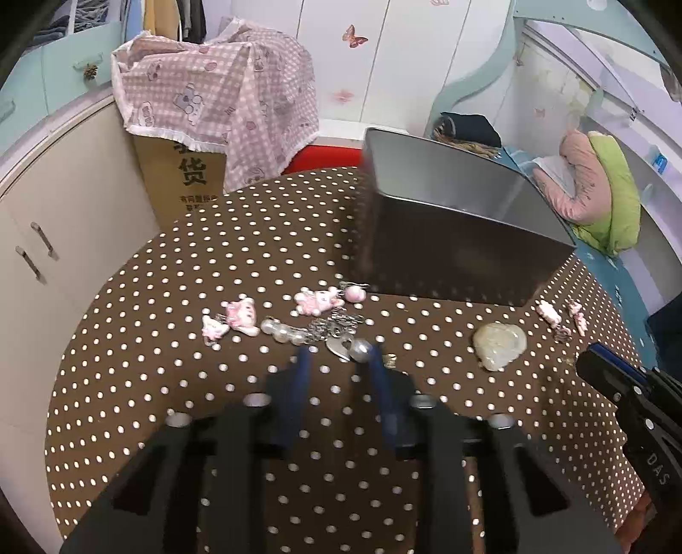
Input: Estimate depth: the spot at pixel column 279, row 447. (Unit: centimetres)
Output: 6.4
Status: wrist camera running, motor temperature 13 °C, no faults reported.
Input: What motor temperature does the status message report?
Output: 13 °C
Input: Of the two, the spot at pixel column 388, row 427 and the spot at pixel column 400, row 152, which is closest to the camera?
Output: spot at pixel column 388, row 427
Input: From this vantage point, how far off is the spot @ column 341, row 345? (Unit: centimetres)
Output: 13.7
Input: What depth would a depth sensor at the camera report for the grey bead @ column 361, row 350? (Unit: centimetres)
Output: 13.7
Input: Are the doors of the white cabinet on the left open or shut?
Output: The white cabinet doors are shut.
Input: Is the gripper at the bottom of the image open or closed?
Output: The gripper is open.
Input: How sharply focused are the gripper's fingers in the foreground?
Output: They are blurred.
